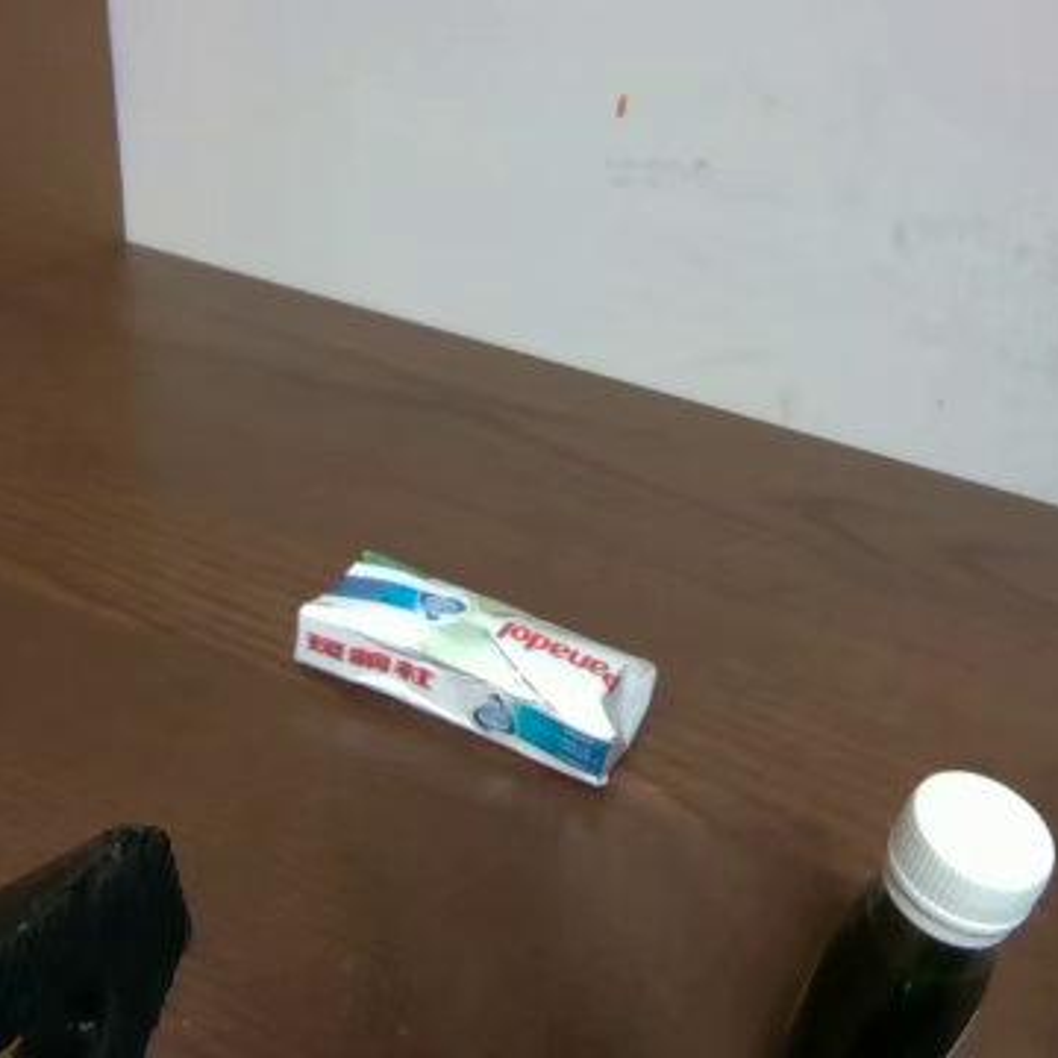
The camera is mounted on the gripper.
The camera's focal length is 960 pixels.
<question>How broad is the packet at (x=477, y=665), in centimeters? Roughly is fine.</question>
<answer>5 centimeters</answer>
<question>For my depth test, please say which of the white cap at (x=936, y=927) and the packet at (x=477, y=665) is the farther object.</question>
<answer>Looks like the packet.</answer>
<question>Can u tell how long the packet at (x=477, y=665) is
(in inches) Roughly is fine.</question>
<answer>5 inches, roughly.</answer>
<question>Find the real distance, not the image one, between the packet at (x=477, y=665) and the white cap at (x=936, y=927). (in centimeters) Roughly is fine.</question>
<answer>Approximately 18 centimeters.</answer>
